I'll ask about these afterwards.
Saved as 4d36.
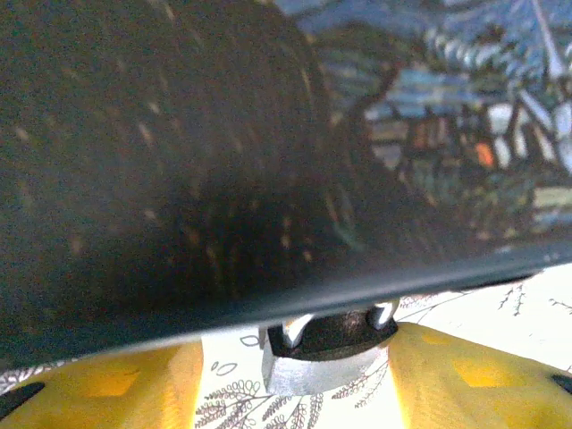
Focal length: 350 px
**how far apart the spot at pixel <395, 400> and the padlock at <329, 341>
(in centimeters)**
5.1

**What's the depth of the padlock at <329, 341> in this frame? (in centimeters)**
7.7

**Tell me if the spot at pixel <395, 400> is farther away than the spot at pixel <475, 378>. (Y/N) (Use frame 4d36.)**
Y

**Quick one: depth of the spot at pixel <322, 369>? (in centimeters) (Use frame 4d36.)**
7.8

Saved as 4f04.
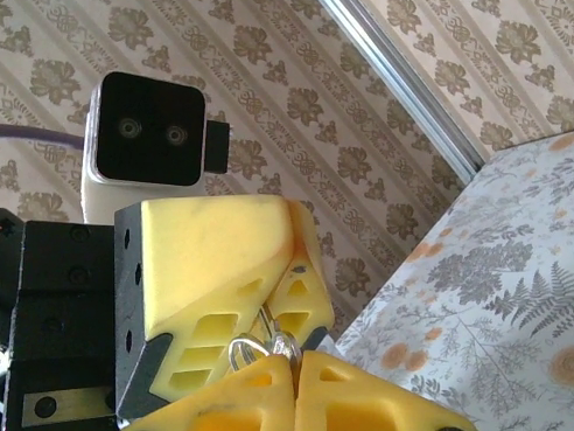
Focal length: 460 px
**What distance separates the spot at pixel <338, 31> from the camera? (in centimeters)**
82.0

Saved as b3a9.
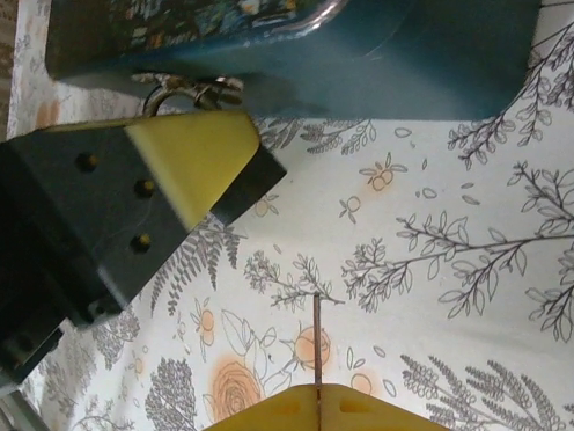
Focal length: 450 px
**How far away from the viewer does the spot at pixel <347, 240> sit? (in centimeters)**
16.5

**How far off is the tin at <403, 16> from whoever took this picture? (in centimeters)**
8.4

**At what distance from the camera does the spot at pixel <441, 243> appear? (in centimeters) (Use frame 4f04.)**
69.0

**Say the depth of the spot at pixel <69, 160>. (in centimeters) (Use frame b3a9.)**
13.2

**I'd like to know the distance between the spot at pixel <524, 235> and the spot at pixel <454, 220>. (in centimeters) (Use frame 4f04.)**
16.7

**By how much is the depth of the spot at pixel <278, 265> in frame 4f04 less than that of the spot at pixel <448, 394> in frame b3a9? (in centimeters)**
3.3

